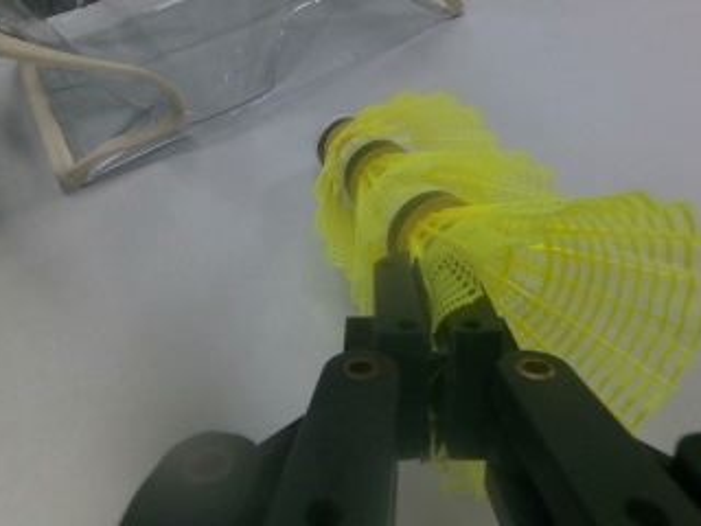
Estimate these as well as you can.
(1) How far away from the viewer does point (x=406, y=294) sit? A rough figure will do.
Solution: 9cm
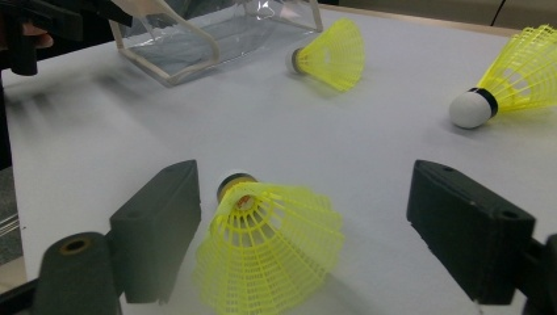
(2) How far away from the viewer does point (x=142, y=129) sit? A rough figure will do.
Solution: 27cm
